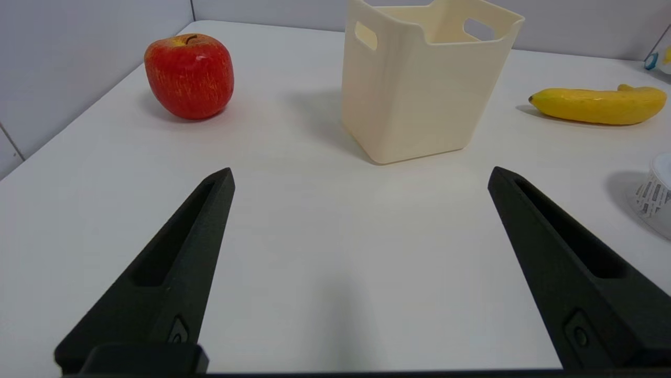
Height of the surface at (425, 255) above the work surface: 0.0 cm
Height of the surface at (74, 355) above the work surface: 11.8 cm
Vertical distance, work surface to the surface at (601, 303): 12.4 cm
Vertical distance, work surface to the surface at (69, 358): 11.8 cm
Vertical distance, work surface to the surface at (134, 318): 11.8 cm
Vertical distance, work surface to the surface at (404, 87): 7.7 cm
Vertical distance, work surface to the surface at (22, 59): 6.3 cm
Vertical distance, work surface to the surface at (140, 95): 0.0 cm
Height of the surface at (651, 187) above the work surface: 2.2 cm
